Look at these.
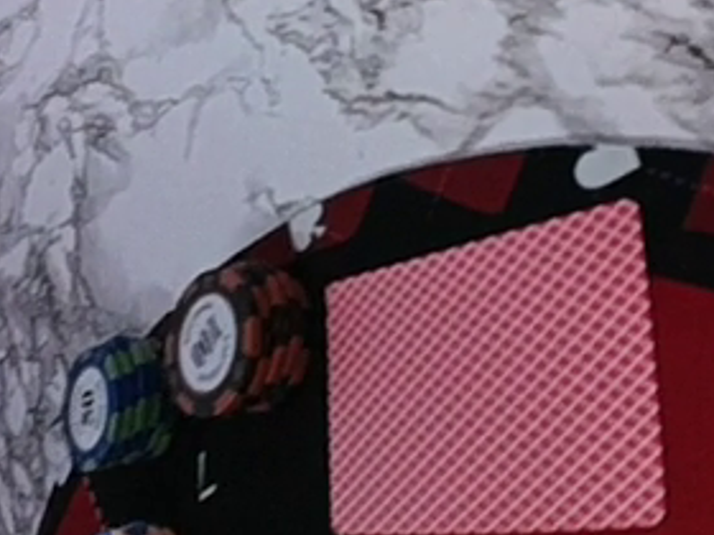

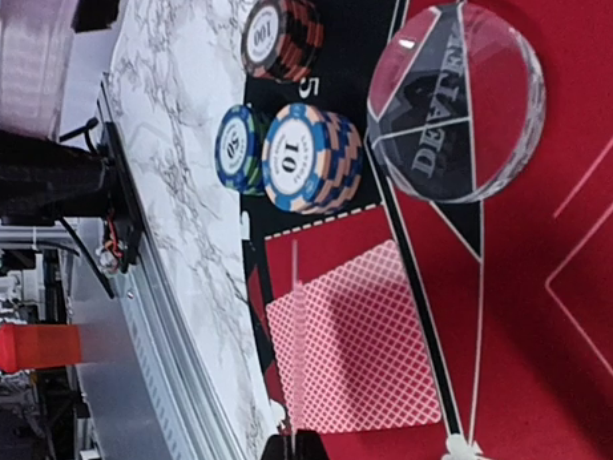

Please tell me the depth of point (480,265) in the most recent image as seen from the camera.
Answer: 0.126 m from the camera.
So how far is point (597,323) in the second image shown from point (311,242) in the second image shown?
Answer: Roughly 0.118 m.
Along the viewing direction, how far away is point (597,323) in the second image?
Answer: I'd say 0.096 m.
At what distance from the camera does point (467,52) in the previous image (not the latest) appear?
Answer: It's roughly 0.210 m from the lens.
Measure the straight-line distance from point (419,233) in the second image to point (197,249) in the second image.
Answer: Approximately 0.182 m.
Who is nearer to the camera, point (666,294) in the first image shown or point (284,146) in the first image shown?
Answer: point (666,294) in the first image shown
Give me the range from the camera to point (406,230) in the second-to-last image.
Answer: 0.210 m.
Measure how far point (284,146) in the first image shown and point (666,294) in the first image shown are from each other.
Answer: It comes to 0.133 m.
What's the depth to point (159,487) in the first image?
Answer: It's about 0.268 m away.
